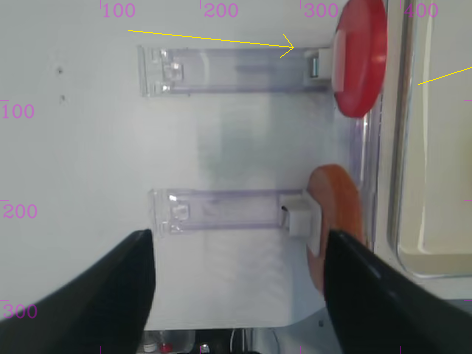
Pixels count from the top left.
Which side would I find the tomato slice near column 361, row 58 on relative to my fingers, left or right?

right

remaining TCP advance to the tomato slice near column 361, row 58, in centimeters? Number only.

12

